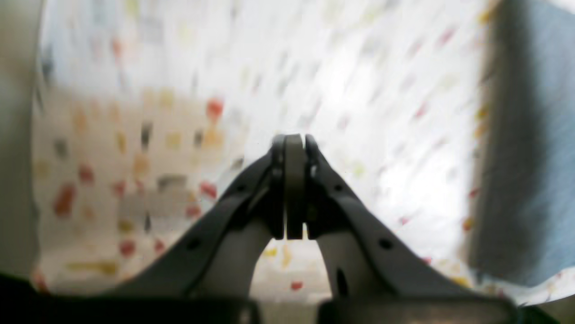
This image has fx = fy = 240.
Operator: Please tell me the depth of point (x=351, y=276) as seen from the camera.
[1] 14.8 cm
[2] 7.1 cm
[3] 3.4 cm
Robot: [2] 7.1 cm
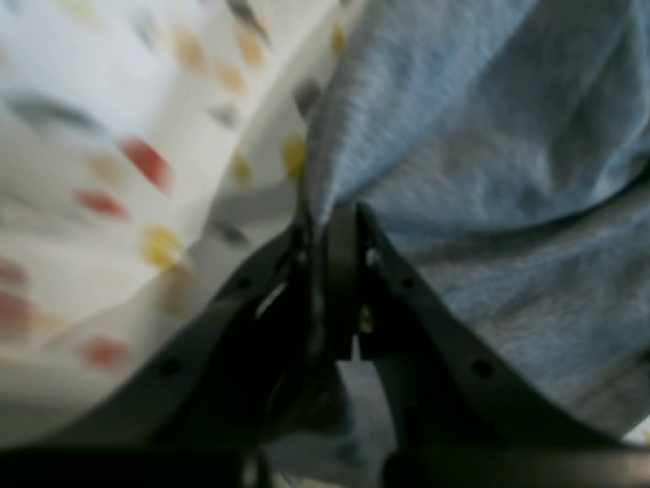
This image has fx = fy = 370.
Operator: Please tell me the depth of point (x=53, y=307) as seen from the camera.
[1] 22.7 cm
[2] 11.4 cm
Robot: [2] 11.4 cm
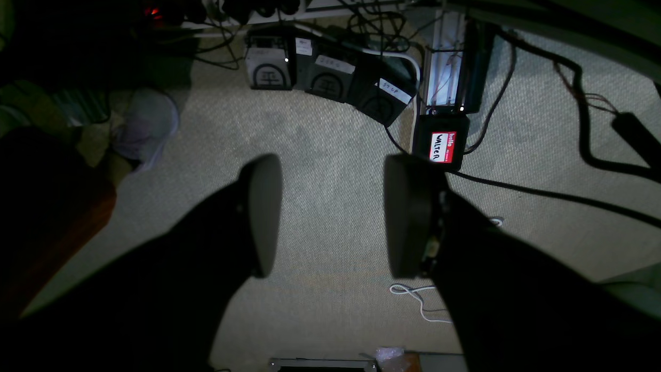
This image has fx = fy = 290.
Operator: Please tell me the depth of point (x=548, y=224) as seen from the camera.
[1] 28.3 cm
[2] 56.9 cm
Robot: [2] 56.9 cm
